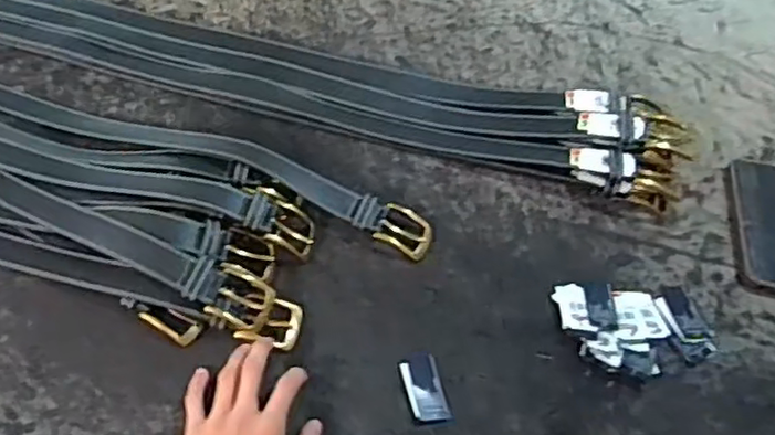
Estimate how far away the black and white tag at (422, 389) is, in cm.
63.9
